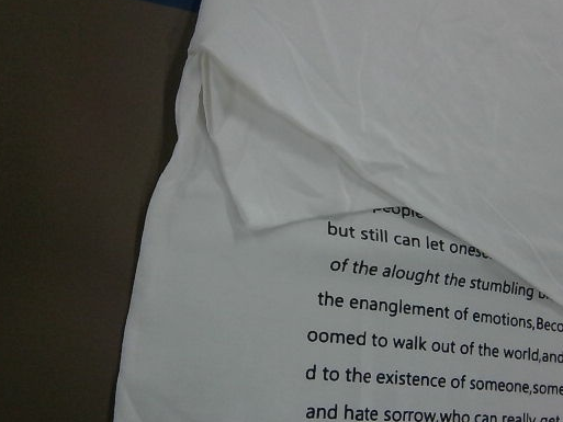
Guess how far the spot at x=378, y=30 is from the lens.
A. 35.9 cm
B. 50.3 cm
A
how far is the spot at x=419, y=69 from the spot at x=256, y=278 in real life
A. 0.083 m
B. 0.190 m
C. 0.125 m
B
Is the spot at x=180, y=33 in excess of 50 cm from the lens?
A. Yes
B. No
B
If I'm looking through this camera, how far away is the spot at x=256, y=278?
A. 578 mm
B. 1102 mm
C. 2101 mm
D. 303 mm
D
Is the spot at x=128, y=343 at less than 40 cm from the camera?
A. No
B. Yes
B
